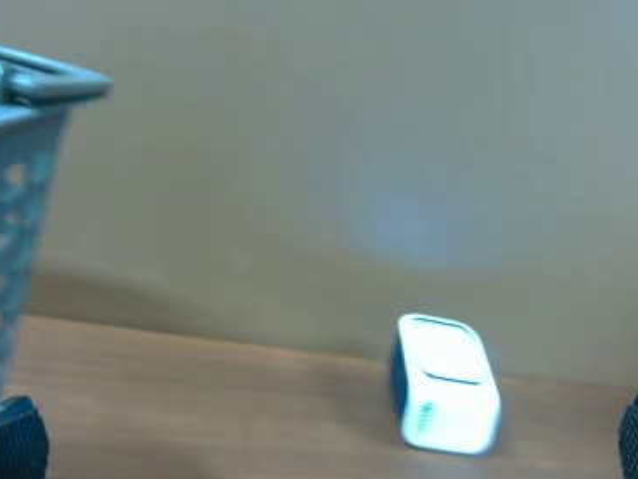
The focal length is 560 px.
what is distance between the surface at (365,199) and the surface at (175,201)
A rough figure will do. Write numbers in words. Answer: Twenty centimetres
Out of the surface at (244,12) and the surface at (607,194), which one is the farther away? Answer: The surface at (607,194)
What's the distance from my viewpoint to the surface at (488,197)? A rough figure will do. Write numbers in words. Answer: Sixty-five centimetres
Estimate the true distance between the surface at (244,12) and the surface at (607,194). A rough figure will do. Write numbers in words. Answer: Forty-eight centimetres
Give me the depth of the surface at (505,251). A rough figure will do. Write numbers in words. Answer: Sixty-seven centimetres
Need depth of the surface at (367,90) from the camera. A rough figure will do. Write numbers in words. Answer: Fifty-nine centimetres
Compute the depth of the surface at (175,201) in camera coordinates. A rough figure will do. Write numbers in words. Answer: Fifty-nine centimetres
